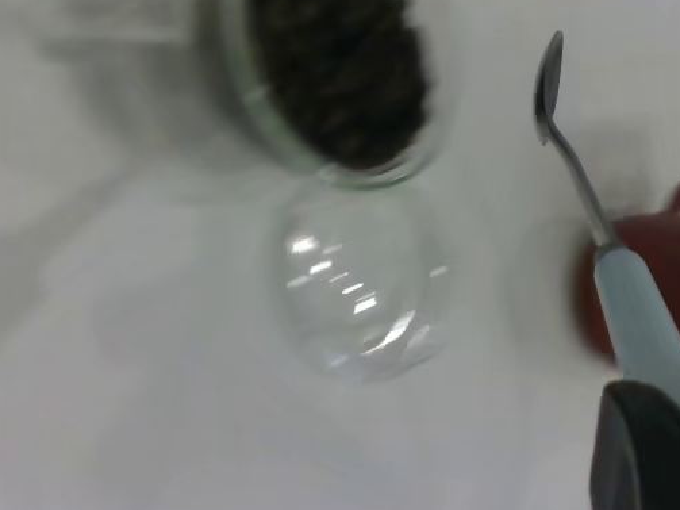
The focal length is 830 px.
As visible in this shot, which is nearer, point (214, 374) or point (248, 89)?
point (248, 89)

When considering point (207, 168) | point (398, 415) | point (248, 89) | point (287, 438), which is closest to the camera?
point (248, 89)

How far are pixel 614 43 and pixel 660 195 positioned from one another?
0.101 metres

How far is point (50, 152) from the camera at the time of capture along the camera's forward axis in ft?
0.864

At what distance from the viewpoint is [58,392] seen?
0.879ft

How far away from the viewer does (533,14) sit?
421 mm

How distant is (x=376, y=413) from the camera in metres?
0.357

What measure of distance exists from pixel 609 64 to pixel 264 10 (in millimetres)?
302

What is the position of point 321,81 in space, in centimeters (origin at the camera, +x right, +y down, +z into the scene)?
(-0.5, -5.0, 23.9)

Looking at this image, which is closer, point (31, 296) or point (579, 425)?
point (31, 296)

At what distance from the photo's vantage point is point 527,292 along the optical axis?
42.3 centimetres

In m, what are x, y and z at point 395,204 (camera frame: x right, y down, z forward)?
(0.024, -0.022, 0.359)

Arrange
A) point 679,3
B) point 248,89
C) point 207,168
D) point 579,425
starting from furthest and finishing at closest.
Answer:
point 679,3 > point 579,425 > point 207,168 > point 248,89

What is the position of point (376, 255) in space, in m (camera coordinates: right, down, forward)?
(0.016, 0.000, 0.352)

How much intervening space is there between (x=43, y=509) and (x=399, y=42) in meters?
0.185

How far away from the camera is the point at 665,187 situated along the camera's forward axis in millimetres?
513

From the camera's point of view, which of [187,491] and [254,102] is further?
[187,491]

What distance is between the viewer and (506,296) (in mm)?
411

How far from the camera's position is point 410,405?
1.214 ft

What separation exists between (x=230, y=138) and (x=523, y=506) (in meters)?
0.252

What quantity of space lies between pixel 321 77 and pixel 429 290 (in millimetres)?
158

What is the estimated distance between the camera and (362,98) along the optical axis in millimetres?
250
